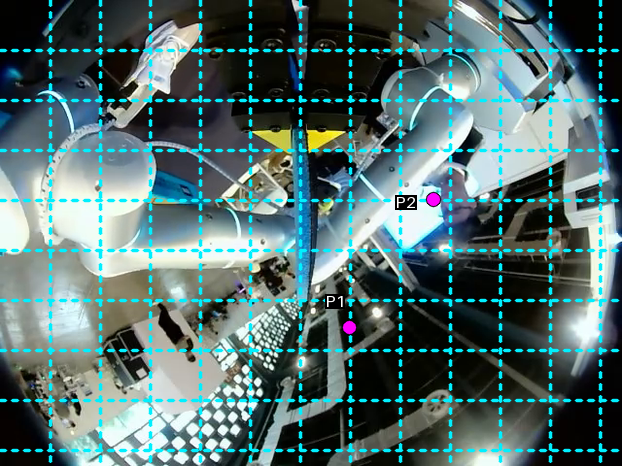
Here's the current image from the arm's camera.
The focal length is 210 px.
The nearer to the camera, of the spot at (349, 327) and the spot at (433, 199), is the spot at (433, 199).
